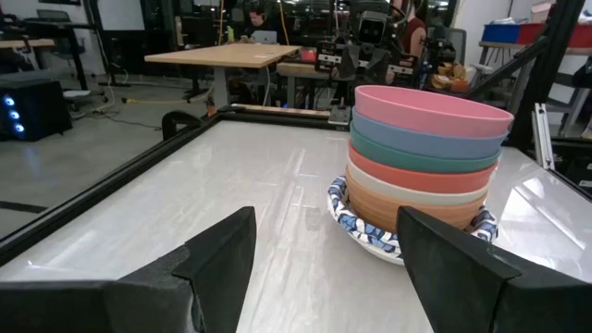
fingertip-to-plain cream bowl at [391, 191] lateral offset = 77mm right.
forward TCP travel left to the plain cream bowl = 162mm.
